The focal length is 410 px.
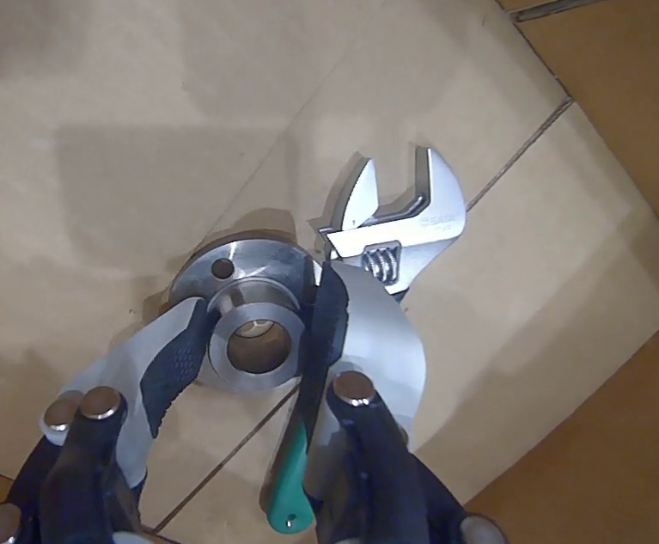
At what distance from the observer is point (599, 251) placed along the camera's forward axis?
0.537 ft

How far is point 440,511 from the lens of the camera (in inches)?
2.92

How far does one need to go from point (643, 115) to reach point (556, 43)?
0.102 ft

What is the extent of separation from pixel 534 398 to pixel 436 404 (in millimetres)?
45

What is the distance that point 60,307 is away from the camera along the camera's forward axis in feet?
0.374

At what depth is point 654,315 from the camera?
0.604 feet

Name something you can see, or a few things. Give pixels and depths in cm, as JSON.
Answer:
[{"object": "metal flange", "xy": [231, 266], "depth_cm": 11.5}]

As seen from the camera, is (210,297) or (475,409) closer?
(210,297)

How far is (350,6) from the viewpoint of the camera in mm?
110

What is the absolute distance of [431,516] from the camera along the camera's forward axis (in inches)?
2.90

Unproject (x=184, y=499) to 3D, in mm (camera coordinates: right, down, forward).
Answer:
(-60, 95, 156)

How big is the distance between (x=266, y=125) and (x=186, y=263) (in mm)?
46

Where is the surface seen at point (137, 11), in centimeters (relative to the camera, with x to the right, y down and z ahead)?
(-4.7, -6.4, 9.5)

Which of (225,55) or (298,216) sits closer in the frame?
(225,55)

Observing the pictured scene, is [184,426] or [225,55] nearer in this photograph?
[225,55]

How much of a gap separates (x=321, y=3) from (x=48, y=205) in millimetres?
91

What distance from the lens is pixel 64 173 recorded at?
0.335 ft

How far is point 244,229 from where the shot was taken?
0.123 m
